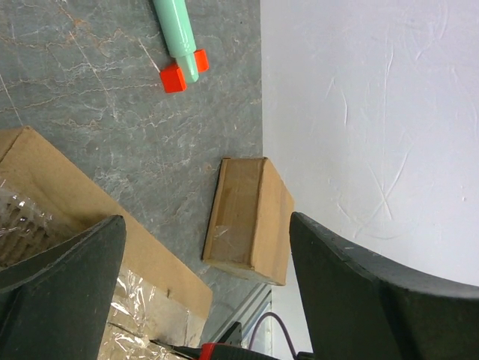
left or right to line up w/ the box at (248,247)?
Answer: Right.
